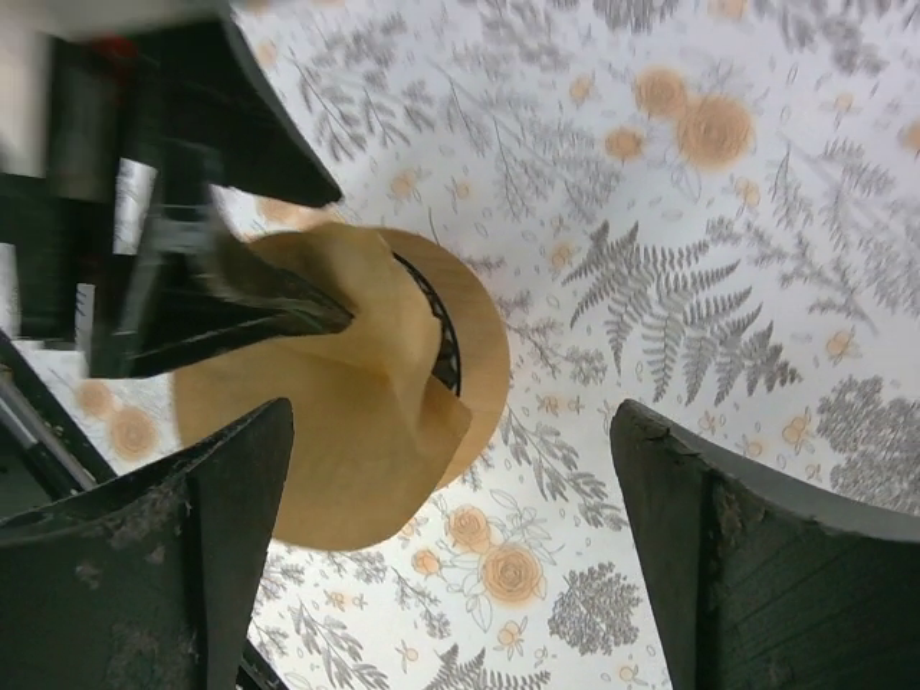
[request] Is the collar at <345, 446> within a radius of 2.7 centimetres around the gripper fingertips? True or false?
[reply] False
